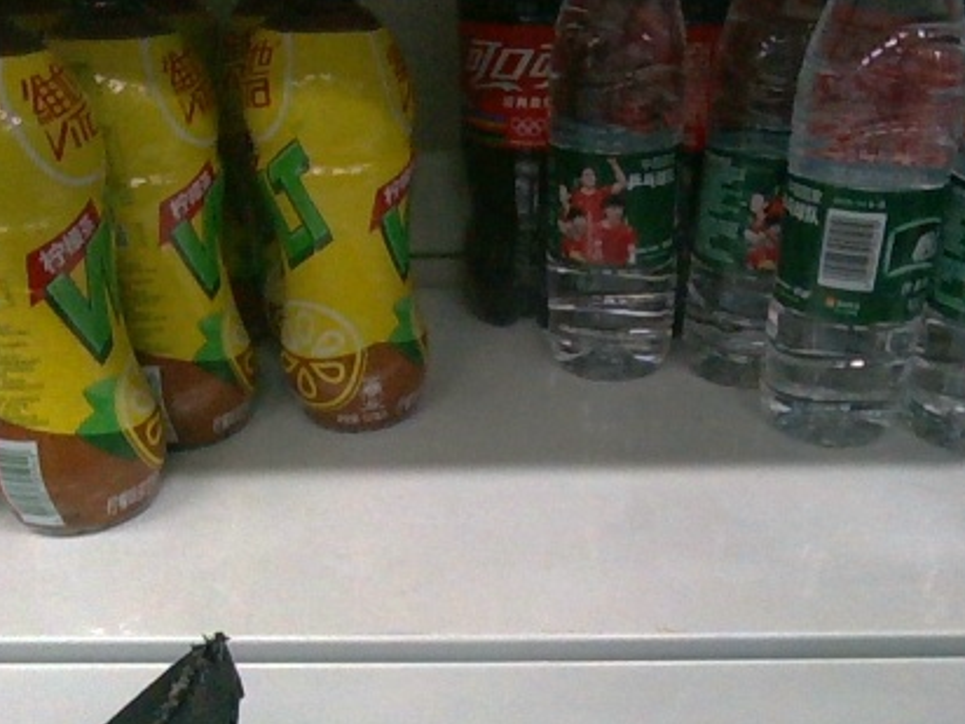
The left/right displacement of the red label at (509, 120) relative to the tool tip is 1.8 cm left.
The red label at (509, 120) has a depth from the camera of 46.9 cm.
